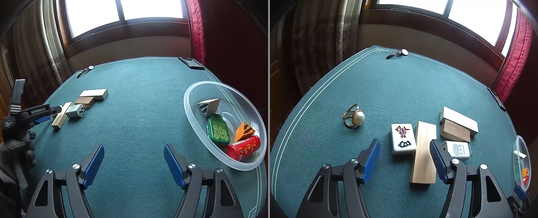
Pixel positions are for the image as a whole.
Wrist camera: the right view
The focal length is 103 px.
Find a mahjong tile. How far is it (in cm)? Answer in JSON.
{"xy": [403, 138], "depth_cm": 12.6}
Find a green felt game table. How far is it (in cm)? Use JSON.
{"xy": [387, 93], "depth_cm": 20.4}
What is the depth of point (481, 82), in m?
0.584
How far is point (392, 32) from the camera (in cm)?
49.5
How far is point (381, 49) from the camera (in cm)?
39.0
